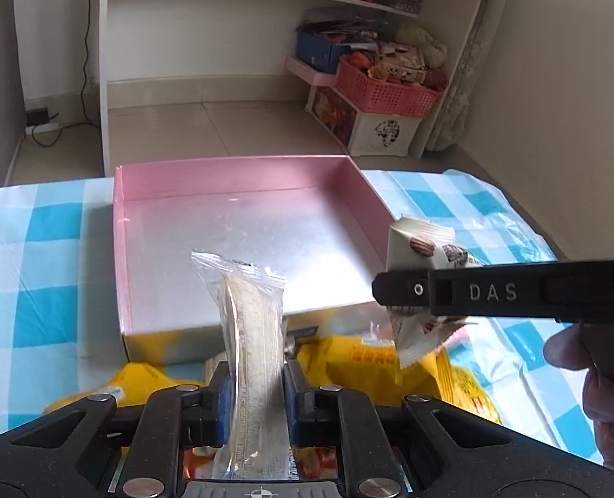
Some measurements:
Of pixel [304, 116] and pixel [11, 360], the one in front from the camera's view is pixel [11, 360].
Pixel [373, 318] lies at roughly 31.9 cm from the camera.
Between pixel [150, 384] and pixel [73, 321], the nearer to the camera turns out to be pixel [150, 384].
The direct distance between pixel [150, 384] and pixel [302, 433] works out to 15.5 cm.
